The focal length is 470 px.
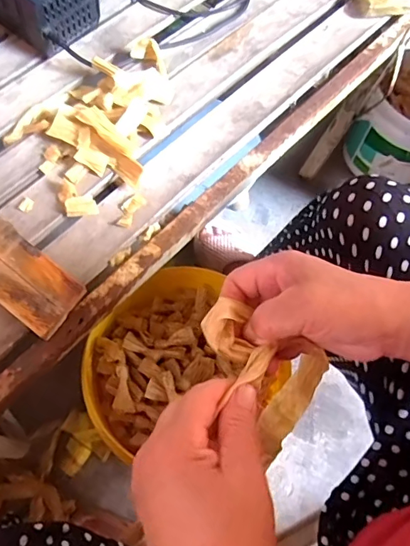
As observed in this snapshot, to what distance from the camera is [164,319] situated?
0.659 meters

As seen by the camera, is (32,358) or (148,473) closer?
(148,473)

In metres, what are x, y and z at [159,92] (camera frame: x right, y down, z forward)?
(-0.058, -0.231, 0.574)

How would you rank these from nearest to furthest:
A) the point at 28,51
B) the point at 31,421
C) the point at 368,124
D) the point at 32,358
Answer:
1. the point at 32,358
2. the point at 28,51
3. the point at 31,421
4. the point at 368,124

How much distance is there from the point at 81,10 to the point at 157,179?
26.8 centimetres

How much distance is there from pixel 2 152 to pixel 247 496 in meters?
0.460

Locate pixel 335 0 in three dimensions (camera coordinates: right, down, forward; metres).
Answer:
(0.190, -0.398, 0.656)

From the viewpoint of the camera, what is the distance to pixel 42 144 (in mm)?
528

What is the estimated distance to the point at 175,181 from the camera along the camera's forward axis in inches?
20.87

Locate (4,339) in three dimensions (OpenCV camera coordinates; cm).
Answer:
(-19.7, 6.4, 45.5)

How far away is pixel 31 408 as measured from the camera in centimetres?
79.5

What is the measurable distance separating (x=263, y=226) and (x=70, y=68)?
0.522 metres

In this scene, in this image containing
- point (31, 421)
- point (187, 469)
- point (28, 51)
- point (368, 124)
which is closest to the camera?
point (187, 469)

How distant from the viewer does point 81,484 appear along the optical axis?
758 millimetres

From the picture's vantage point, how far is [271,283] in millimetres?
323

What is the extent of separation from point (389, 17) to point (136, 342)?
57.5 cm

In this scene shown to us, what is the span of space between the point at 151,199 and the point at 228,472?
32.8 cm

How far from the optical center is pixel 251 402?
294 mm

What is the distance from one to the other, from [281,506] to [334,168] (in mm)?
675

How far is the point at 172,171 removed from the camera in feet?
1.756

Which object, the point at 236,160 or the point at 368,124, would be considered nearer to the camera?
the point at 236,160

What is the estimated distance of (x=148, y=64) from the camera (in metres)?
0.588

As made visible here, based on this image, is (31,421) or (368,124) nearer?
(31,421)
